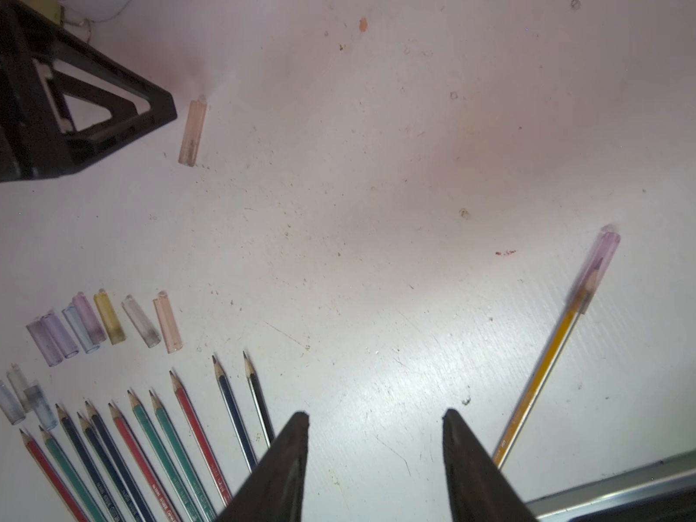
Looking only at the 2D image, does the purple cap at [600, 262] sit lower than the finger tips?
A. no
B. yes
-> A
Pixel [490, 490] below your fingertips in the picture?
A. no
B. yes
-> B
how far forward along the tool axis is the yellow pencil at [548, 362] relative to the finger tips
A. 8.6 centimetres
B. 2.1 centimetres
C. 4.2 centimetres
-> A
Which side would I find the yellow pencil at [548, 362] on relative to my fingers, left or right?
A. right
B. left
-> A
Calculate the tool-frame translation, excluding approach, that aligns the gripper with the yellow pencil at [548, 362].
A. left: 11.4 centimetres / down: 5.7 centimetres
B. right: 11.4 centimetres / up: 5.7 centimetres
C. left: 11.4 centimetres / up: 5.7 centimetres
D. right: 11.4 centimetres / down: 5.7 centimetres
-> D
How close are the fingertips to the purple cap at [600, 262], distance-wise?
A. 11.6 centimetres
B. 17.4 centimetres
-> B
